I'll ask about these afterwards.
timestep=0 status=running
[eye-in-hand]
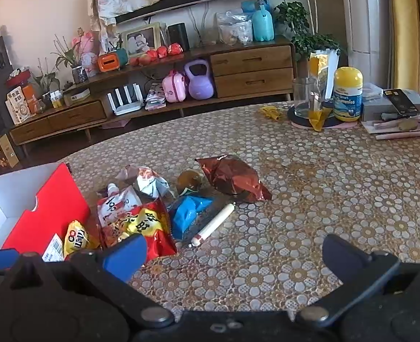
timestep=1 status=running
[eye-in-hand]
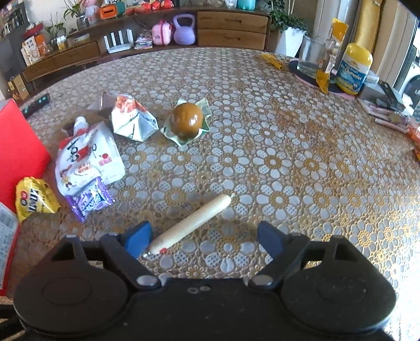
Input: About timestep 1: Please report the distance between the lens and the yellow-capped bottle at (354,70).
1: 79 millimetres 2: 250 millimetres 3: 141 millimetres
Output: 2
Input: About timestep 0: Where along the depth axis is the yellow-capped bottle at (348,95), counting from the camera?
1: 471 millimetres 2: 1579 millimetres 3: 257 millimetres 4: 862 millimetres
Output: 1
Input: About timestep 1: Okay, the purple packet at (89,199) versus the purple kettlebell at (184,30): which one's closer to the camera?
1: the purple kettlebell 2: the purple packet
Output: 2
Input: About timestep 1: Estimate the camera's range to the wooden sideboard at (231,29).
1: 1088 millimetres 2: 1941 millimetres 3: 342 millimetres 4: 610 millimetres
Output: 1
